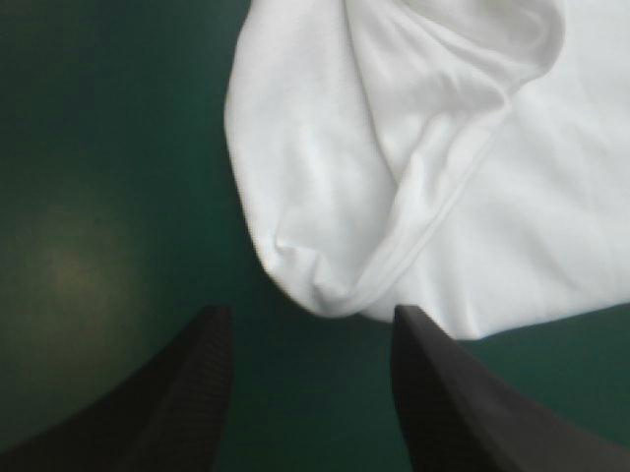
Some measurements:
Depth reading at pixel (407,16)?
169 millimetres
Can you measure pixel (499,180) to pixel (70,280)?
163 millimetres
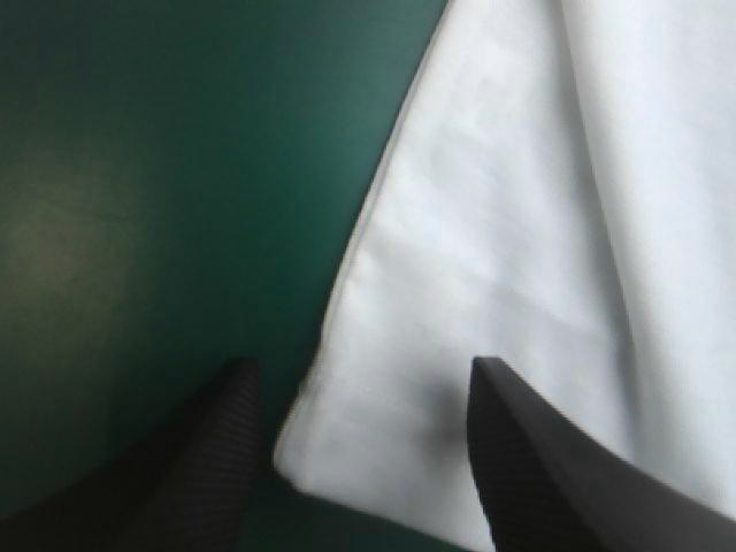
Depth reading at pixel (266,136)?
132 millimetres
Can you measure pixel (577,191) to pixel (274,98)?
77 millimetres
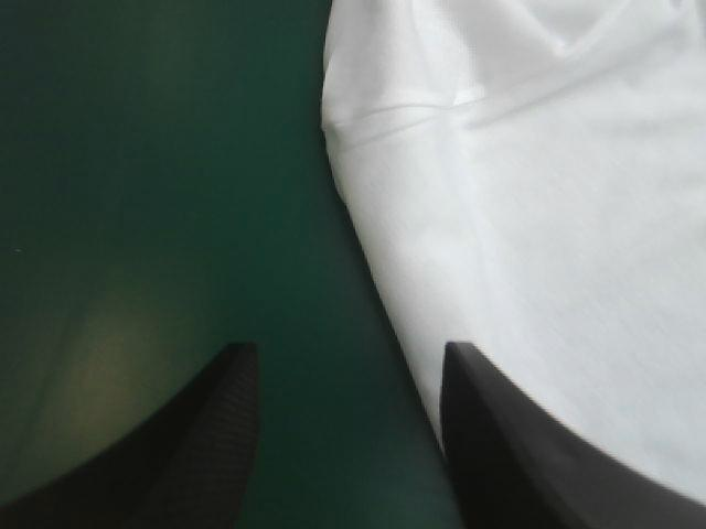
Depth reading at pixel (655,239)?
227 millimetres
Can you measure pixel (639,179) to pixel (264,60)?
172 millimetres
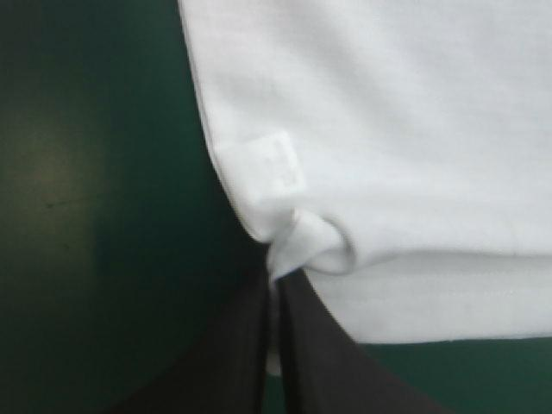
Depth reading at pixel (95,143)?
124 millimetres
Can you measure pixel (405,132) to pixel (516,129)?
37 millimetres
